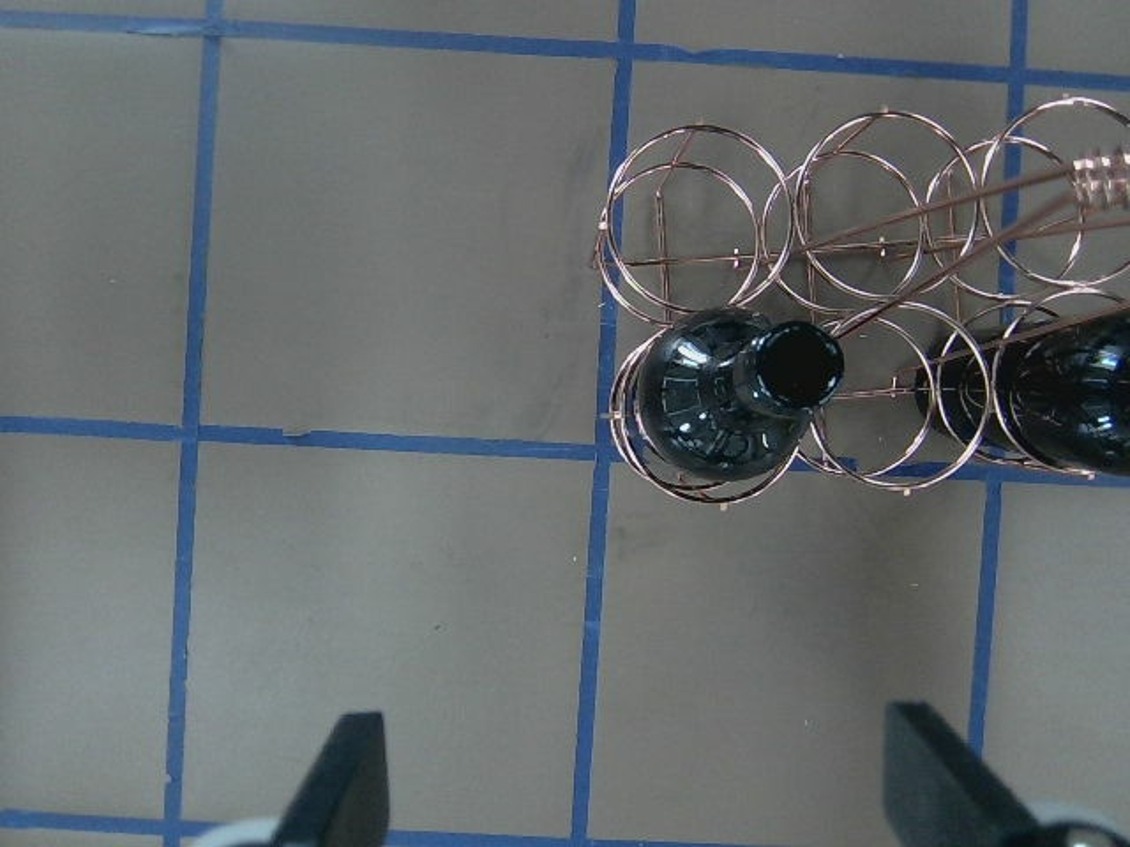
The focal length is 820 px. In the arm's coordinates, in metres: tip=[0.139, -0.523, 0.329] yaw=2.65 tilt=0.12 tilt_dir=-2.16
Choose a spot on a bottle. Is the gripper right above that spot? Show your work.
Bottle: at (1062, 380)
Going straight down, the gripper lands at: (585, 538)
Offset right in the picture ≈ 0.196 m
Offset up in the picture ≈ 0.078 m
Picture right, in the arm's axes = (cos(yaw), sin(yaw)) = (cos(2.65), sin(2.65)) = (-0.882, 0.472)
Picture up, in the arm's axes = (-sin(yaw), cos(yaw)) = (-0.472, -0.882)
Move = offset right × picture right + offset up × picture up = 0.196 × (-0.882, 0.472) + 0.078 × (-0.472, -0.882) = (-0.210, 0.024) m
New position = tip + move = (0.139, -0.523) + (-0.210, 0.024) = (-0.071, -0.499) m
Distance to move = √((-0.210)² + 0.024²) = 0.211 m
Lined up (within 0.02 m)? 0.211 ≥ 0.02, so no
